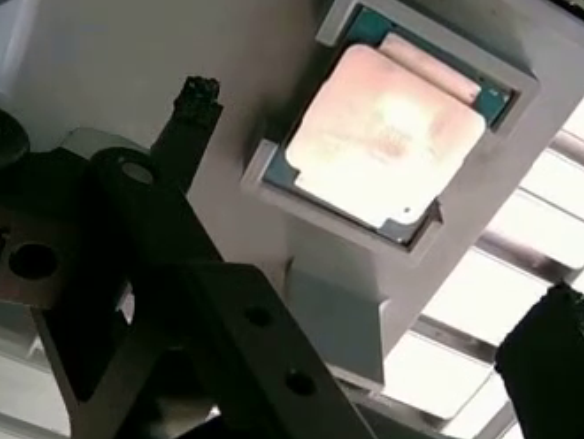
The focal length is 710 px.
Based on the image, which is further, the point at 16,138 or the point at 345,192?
the point at 345,192

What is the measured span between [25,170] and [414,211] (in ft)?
0.392

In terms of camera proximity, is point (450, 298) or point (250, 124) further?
point (450, 298)

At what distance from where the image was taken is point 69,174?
0.106 meters

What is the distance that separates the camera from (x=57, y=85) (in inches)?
7.86

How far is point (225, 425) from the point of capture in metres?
0.077

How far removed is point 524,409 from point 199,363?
2.95 inches

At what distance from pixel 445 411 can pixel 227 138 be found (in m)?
0.138

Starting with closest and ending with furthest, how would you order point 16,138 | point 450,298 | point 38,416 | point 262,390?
point 262,390, point 16,138, point 450,298, point 38,416

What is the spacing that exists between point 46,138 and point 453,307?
14.1cm

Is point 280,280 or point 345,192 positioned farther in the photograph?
point 280,280

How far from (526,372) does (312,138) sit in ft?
0.274

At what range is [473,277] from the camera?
0.762 ft

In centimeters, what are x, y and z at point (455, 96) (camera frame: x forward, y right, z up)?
(18.1, 4.2, 3.2)

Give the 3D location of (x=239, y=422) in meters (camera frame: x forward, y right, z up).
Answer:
(0.075, -0.006, -0.022)

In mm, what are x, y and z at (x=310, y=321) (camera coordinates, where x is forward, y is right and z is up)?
(206, 6, -30)

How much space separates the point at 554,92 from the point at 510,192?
3.2 cm

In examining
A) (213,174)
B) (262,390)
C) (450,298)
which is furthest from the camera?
(450,298)

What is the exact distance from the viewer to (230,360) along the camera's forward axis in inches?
3.07

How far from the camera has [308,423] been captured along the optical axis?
0.072 metres

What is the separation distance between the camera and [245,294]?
0.289 ft

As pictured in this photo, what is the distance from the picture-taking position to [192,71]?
0.641 ft

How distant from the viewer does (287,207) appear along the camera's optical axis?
0.200 m
